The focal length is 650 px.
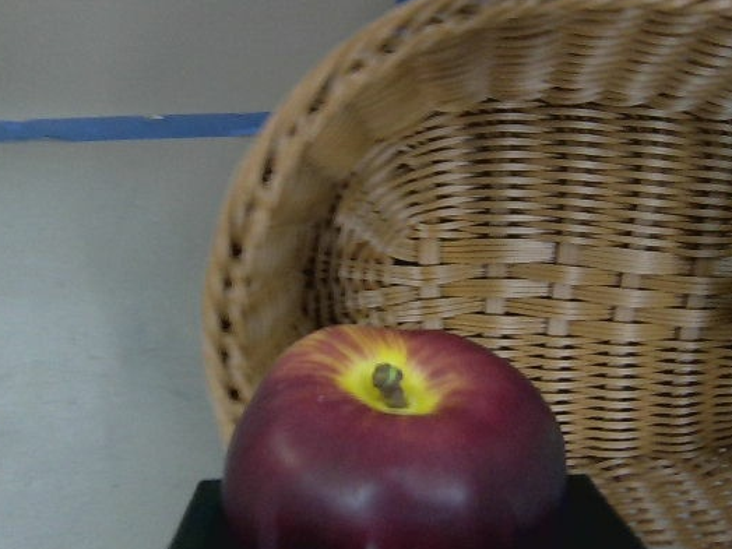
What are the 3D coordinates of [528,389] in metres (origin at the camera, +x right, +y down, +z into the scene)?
(0.036, 0.026, 0.147)

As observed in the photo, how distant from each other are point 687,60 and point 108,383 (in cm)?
28.3

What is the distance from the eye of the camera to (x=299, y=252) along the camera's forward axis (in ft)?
0.906

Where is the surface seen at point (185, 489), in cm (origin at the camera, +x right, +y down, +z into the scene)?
(-8.8, 10.5, 31.5)

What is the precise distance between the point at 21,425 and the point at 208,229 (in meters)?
0.129

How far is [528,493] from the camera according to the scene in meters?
0.128

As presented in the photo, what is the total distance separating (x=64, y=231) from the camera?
10.94 inches

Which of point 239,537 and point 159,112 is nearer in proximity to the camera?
point 239,537

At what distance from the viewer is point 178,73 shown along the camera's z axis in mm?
268

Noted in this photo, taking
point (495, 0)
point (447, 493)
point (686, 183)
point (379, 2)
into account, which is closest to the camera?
point (447, 493)

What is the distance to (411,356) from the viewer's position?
14.7 centimetres

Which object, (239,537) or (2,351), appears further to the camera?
(2,351)

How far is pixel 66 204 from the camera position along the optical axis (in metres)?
0.275

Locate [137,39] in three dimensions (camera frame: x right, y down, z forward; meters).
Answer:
(-0.094, -0.096, 0.263)

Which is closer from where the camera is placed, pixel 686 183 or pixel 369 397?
pixel 369 397

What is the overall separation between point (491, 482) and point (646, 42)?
0.196 metres

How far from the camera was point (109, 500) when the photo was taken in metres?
0.312

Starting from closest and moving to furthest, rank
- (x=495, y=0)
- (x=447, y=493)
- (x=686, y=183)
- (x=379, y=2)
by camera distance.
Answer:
(x=447, y=493)
(x=495, y=0)
(x=379, y=2)
(x=686, y=183)

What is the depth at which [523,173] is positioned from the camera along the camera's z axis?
0.291 meters

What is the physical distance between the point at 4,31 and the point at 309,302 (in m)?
0.168

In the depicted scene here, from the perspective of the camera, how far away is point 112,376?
0.297m

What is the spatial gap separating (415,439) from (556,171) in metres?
0.200

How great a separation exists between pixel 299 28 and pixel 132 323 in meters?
0.149
